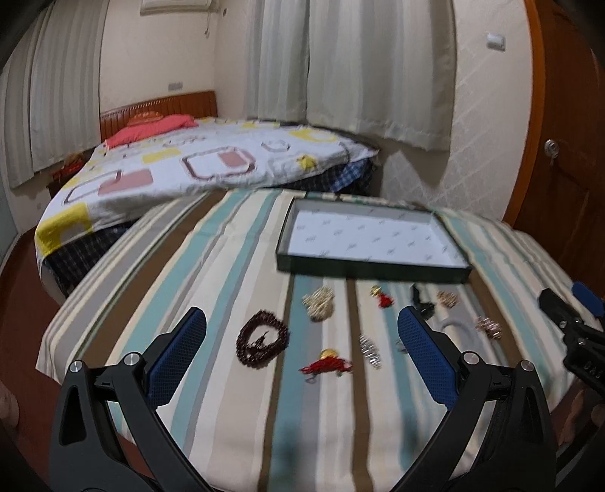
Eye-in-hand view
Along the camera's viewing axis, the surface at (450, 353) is 7 centimetres out.
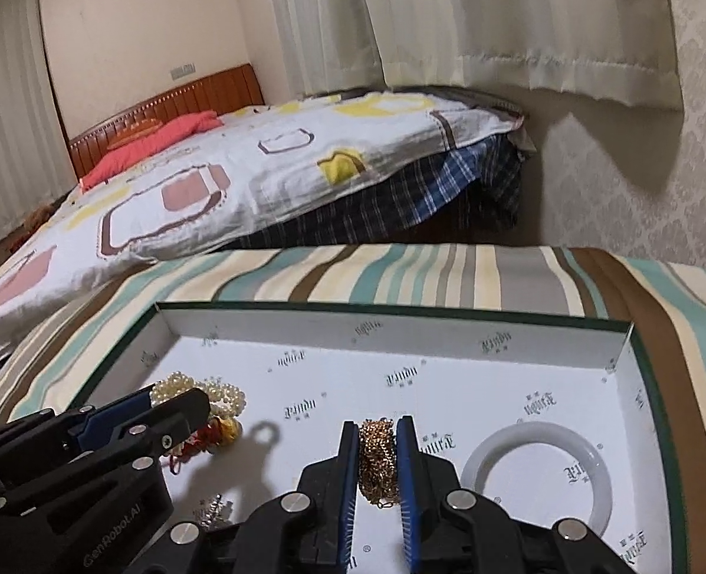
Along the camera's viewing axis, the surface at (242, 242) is 58 centimetres out.
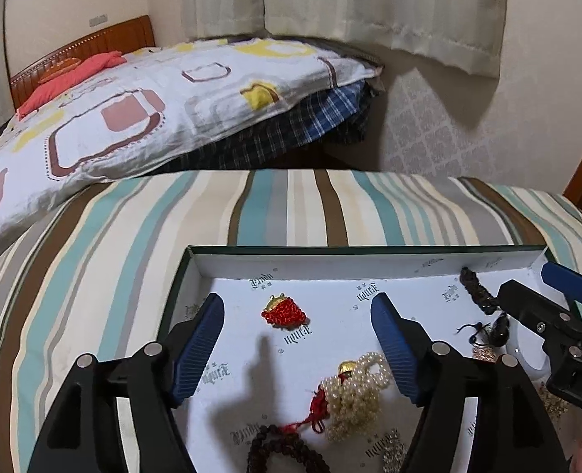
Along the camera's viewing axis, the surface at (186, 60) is 59 centimetres out.
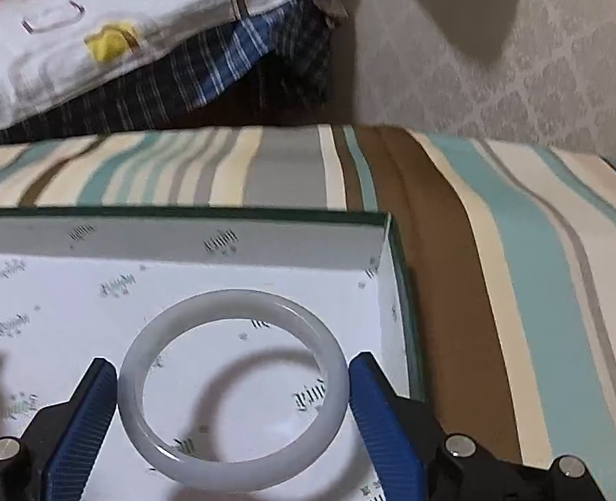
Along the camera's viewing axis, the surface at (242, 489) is 10 centimetres out.
